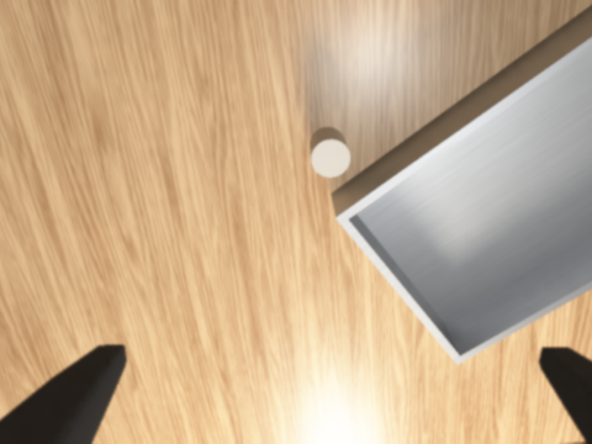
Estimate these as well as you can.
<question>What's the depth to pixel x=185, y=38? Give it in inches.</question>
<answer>14.1 in</answer>
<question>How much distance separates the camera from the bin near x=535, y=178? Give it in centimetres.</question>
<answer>40.3 cm</answer>
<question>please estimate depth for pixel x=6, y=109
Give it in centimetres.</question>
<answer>37.9 cm</answer>
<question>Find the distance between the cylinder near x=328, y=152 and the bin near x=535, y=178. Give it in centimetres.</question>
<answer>18.1 cm</answer>
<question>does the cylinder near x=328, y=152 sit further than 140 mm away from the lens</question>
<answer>Yes</answer>
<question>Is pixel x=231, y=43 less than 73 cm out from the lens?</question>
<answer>Yes</answer>
